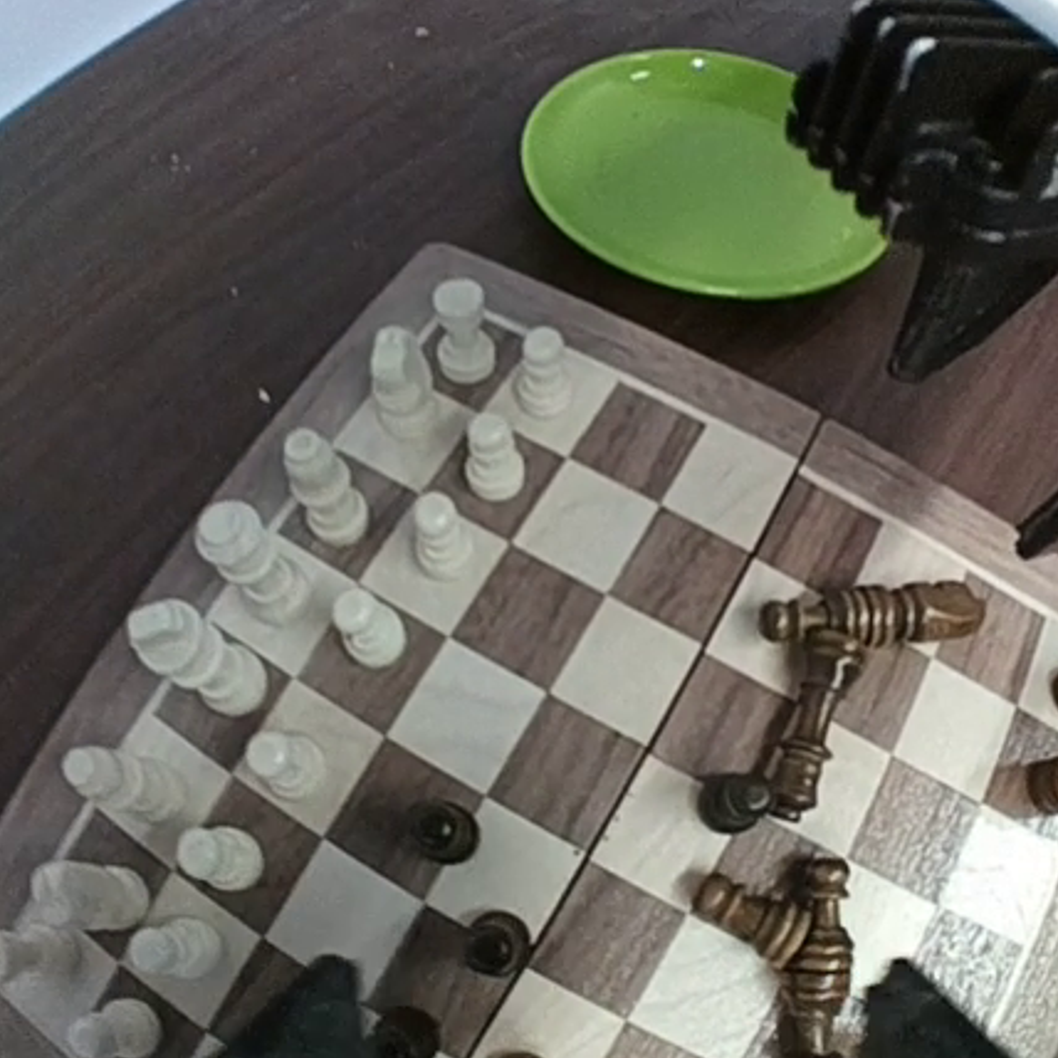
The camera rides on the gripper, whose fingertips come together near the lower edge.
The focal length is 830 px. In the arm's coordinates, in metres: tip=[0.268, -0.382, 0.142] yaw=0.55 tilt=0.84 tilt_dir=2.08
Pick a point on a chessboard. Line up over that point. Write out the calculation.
Chessboard: at (592, 673)
Going straight down, the gripper lands at: (592, 967)
Offset right in the image ≈ -0.002 m
Offset up in the image ≈ 0.074 m
Image right, in the arm's axes = (cos(yaw), sin(yaw)) = (cos(0.55), sin(0.55)) = (0.853, 0.523)
Image up, in the arm's axes = (-sin(yaw), cos(yaw)) = (-0.523, 0.853)
Move = offset right × image right + offset up × image up = -0.002 × (0.853, 0.523) + 0.074 × (-0.523, 0.853) = (-0.040, 0.062) m
Target = tip + move = (0.268, -0.382) + (-0.040, 0.062) = (0.228, -0.320) m
Length of the move = √((-0.040)² + 0.062²) = 0.074 m
Lined up to begin with (within 0.02 m)? 0.074 ≥ 0.02, so no
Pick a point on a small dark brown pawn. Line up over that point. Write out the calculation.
Small dark brown pawn: at (443, 829)
Going straight down, the gripper lands at: (592, 967)
Offset right in the image ≈ -0.036 m
Offset up in the image ≈ 0.031 m
Image right, in the arm's axes = (cos(yaw), sin(yaw)) = (cos(0.55), sin(0.55)) = (0.853, 0.523)
Image up, in the arm's axes = (-sin(yaw), cos(yaw)) = (-0.523, 0.853)
Move = offset right × image right + offset up × image up = -0.036 × (0.853, 0.523) + 0.031 × (-0.523, 0.853) = (-0.047, 0.008) m
Target = tip + move = (0.268, -0.382) + (-0.047, 0.008) = (0.221, -0.374) m
Length of the move = √((-0.047)² + 0.008²) = 0.048 m
Lined up to begin with (within 0.02 m)? 0.048 ≥ 0.02, so no
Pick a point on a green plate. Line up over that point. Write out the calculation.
Green plate: at (663, 166)
Going straight down, the gripper lands at: (592, 967)
Offset right in the image ≈ 0.024 m
Offset up in the image ≈ 0.286 m
Image right, in the arm's axes = (cos(yaw), sin(yaw)) = (cos(0.55), sin(0.55)) = (0.853, 0.523)
Image up, in the arm's axes = (-sin(yaw), cos(yaw)) = (-0.523, 0.853)
Move = offset right × image right + offset up × image up = 0.024 × (0.853, 0.523) + 0.286 × (-0.523, 0.853) = (-0.129, 0.257) m
Target = tip + move = (0.268, -0.382) + (-0.129, 0.257) = (0.139, -0.125) m
Length of the move = √((-0.129)² + 0.257²) = 0.288 m
Lined up to begin with (within 0.02 m)? 0.288 ≥ 0.02, so no
